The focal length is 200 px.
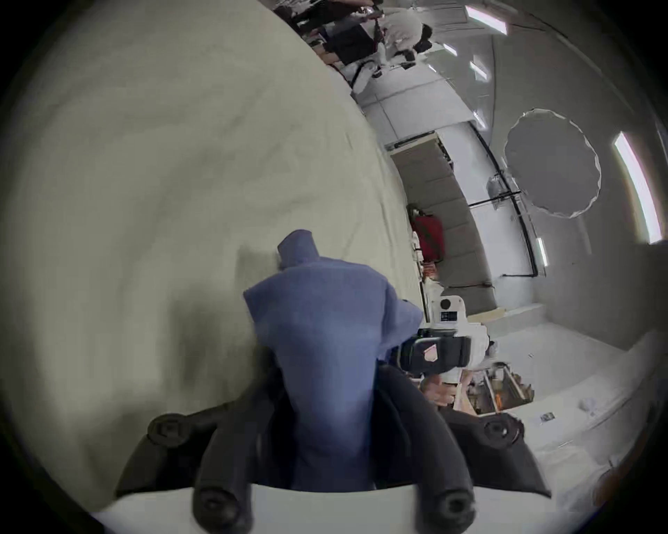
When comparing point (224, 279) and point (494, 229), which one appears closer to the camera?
point (224, 279)

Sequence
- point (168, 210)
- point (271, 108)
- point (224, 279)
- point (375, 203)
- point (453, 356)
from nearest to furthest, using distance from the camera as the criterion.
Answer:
point (168, 210), point (224, 279), point (271, 108), point (453, 356), point (375, 203)

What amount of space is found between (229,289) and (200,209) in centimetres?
4.2

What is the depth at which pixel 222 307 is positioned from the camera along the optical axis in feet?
0.263

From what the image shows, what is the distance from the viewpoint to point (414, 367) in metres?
0.177

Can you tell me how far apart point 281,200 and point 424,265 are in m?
0.906

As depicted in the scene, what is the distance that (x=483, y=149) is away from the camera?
5039mm

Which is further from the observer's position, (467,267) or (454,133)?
(454,133)

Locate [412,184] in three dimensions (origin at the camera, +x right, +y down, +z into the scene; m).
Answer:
(0.484, -0.513, 1.091)

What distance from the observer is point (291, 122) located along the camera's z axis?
0.173m

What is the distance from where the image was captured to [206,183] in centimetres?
8.3

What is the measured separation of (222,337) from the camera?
0.076 metres

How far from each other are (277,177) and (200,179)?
0.214ft

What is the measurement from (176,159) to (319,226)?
124 millimetres

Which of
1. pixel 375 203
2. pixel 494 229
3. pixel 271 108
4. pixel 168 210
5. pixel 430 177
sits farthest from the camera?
pixel 494 229

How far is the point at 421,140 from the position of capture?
1099 mm

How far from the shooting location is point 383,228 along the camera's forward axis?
0.384 metres

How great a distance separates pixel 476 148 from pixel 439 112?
5381 millimetres

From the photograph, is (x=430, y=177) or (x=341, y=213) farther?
(x=430, y=177)

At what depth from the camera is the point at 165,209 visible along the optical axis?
0.205ft

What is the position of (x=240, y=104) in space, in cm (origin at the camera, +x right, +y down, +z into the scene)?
(-7.5, -13.2, 11.1)

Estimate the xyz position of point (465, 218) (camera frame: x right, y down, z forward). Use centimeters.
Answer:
(72.1, -27.0, 91.2)

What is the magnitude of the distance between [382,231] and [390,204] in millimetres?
212
